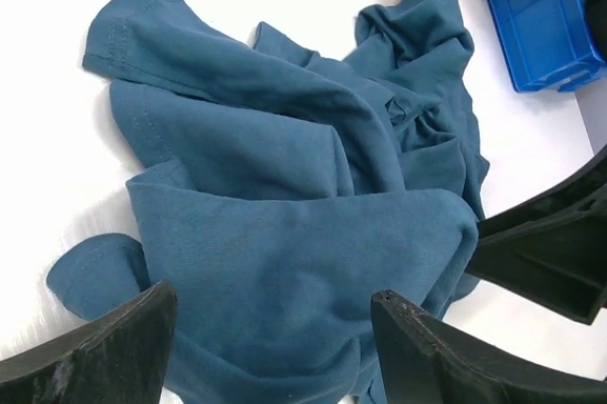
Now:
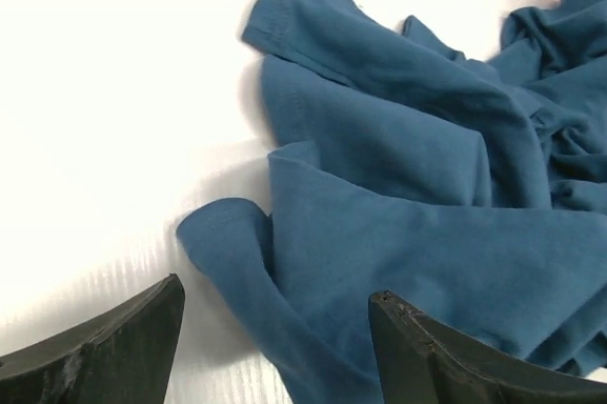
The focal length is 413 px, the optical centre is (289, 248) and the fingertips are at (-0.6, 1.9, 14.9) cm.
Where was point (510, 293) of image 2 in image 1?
[383, 274]
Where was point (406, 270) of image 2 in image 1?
[288, 270]
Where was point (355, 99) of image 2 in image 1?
[208, 112]
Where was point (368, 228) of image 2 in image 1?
[242, 236]
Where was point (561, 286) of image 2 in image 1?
[422, 261]
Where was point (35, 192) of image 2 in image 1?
out of view
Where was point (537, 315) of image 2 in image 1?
[404, 292]
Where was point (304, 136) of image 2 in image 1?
[168, 156]
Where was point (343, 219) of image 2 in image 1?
[215, 232]
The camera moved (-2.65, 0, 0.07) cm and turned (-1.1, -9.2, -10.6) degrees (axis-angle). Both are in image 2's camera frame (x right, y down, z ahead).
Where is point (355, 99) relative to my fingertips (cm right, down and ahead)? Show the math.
Same point in image 1: (208, 112)
Lens distortion: small
Corrected for the turn = (208, 112) rotated by (1.1, 9.2, 10.6) degrees = (301, 99)
Shift in x = 301 - 355 = -54 px
Pixels from centre = 301 - 289 = 12 px
Depth = (focal length * move right - pixels from centre * move ahead) / shift = (413 * (-2.65) - 12 * 0.07) / (-54) = (-1094.45 - 0.84) / (-54) = -1095.29 / (-54) = 20.3 cm
Right of the camera = (x - centre x) * depth / focal length = (355 - 289) * 20.3 / 413 = 3.2 cm
Down from the camera = (y - centre y) * depth / focal length = (99 - 248) * 20.3 / 413 = -7.3 cm
From the fingertips = (right, down, depth) - fingertips = (3.2, -7.3, 20.3) - (-0.6, 1.9, 14.9) = (3.8, -9.2, 5.4) cm
Is that point where the fingertips would close? no
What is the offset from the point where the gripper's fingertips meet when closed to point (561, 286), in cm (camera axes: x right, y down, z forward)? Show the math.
Same point in image 1: (422, 261)
Lens distortion: small
Corrected for the turn = (422, 261) rotated by (1.1, 9.2, 10.6) degrees = (495, 286)
Shift in x = 495 - 561 = -66 px
Pixels from centre = 495 - 289 = 206 px
Depth = (focal length * move right - pixels from centre * move ahead) / shift = (413 * (-2.65) - 206 * 0.07) / (-66) = (-1094.45 - 14.42) / (-66) = -1108.87 / (-66) = 16.8 cm
Right of the camera = (x - centre x) * depth / focal length = (561 - 289) * 16.8 / 413 = 11.1 cm
Down from the camera = (y - centre y) * depth / focal length = (286 - 248) * 16.8 / 413 = 1.5 cm
From the fingertips = (right, down, depth) - fingertips = (11.1, 1.5, 16.8) - (-0.6, 1.9, 14.9) = (11.7, -0.4, 1.9) cm
Is that point where the fingertips would close? no
